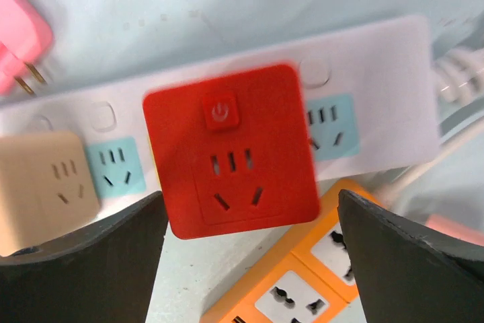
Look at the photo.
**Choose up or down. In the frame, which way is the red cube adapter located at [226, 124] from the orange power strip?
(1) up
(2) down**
1

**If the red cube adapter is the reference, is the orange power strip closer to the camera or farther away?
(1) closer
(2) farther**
2

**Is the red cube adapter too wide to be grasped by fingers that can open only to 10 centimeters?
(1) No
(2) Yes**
1

